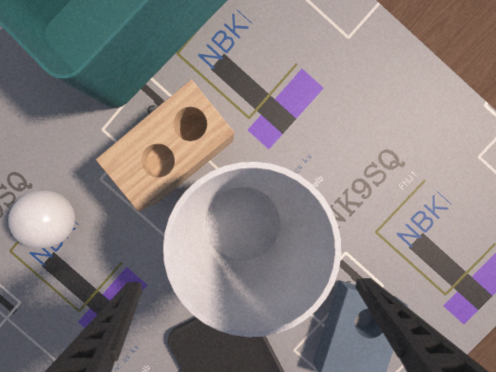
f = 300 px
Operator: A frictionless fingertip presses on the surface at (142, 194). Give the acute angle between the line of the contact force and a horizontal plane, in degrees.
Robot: 90
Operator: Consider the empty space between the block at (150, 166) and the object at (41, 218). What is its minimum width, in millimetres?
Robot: 47
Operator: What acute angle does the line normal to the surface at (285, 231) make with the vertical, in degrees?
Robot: 81
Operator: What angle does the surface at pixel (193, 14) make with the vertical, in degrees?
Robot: 0
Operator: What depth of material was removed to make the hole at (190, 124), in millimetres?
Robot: 27
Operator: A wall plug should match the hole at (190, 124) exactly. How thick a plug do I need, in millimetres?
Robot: 21
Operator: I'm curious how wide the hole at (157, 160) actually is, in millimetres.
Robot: 21
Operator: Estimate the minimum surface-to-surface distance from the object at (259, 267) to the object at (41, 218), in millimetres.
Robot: 92
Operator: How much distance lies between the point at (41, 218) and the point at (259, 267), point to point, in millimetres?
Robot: 157
